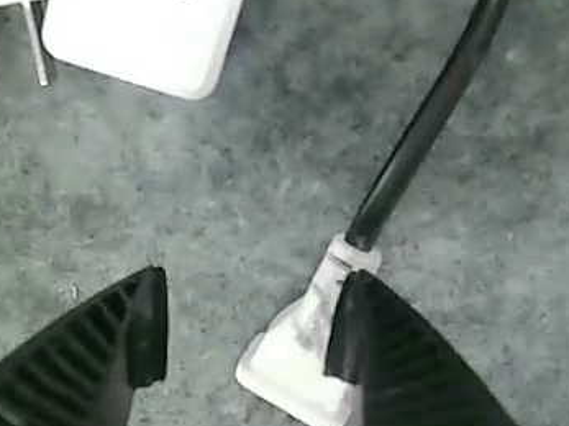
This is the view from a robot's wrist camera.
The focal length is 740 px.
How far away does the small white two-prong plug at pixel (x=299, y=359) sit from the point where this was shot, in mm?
155 mm

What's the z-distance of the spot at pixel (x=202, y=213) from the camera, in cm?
15.2 cm

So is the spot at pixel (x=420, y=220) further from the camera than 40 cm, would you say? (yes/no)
no

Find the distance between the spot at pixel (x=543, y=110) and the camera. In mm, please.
143 mm

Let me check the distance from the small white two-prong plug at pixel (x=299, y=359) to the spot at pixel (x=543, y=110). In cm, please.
6.8 cm

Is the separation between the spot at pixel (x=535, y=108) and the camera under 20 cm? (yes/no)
yes

